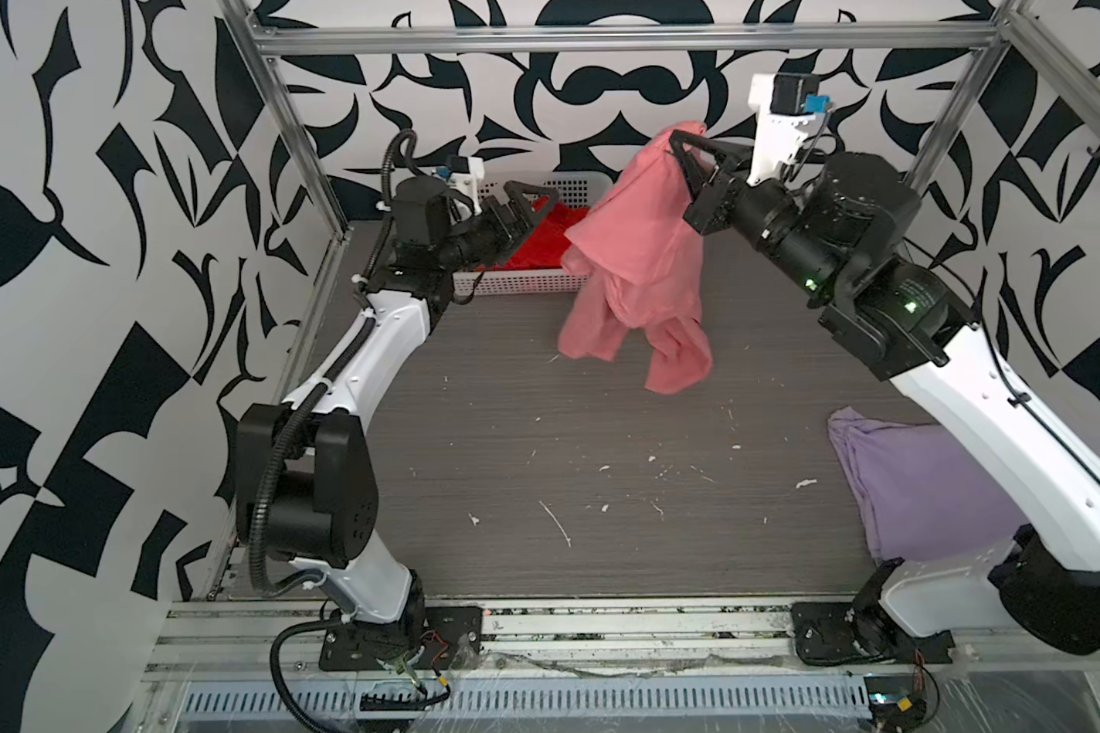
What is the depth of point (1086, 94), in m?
0.767
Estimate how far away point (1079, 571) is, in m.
0.416
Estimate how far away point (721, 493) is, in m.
0.879
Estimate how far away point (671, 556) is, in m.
0.821
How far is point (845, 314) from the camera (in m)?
0.446
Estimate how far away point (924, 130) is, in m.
1.111
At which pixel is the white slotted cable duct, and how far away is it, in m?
(738, 693), 0.715 m
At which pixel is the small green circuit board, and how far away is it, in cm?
(894, 700), 71.9 cm
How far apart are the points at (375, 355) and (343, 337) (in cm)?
4.2
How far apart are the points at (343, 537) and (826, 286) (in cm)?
43.8
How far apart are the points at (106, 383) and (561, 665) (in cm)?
64.3
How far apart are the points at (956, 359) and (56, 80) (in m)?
0.894
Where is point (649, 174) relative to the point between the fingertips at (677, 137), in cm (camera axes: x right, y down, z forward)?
-2.4, 3.0, 3.1
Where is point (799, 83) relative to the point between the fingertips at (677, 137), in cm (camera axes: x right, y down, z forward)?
7.9, -1.4, -11.5
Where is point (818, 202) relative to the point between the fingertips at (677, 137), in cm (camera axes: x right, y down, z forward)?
8.5, 8.2, -13.8
